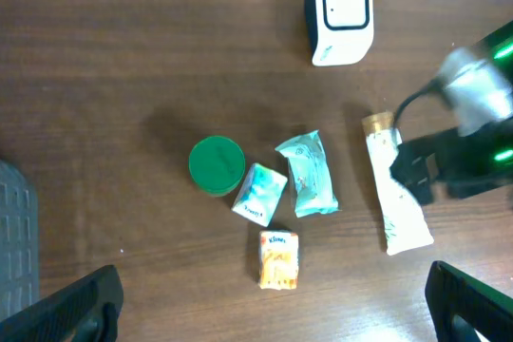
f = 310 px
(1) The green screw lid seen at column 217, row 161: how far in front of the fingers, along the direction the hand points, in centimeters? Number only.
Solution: 25.9
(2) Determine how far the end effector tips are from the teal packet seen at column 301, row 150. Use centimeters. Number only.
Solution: 33.4
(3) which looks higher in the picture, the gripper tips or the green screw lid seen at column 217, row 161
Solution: the green screw lid seen at column 217, row 161
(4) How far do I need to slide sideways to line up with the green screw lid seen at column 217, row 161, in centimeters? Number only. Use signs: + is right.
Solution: -7.0
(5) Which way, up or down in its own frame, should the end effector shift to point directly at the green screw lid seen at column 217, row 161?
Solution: down
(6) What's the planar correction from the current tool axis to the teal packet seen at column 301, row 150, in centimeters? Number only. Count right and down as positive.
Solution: [3.3, 8.7]
